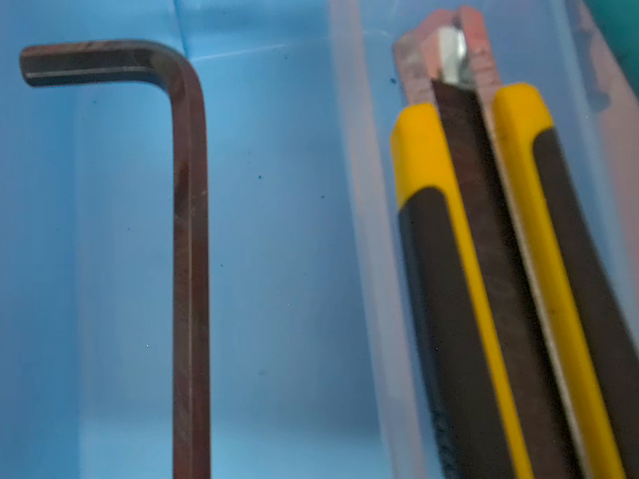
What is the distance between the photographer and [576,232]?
105mm

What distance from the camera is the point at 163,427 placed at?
0.531ft

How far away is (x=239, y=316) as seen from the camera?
0.583 ft

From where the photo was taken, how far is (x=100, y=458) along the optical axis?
0.509 feet

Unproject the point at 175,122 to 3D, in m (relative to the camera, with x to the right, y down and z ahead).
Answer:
(-0.030, -0.022, 0.097)

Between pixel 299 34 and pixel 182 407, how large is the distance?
164 millimetres

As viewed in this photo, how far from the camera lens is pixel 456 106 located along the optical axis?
11.5cm

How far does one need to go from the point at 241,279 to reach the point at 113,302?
0.051 meters

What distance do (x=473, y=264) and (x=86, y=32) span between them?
15.7 cm

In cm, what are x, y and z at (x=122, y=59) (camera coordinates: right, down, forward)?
(-4.5, -3.8, 10.5)

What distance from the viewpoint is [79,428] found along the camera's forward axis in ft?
0.511

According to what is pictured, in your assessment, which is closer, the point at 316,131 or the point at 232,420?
the point at 232,420

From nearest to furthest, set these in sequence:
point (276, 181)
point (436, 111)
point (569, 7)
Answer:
point (436, 111) → point (569, 7) → point (276, 181)

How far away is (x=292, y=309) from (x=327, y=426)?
0.042 meters

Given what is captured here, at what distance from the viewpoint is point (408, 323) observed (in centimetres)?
10.4

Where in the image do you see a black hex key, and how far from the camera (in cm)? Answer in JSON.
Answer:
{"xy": [191, 290], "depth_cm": 8.9}

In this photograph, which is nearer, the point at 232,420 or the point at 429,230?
the point at 429,230

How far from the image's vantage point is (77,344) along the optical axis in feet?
0.536
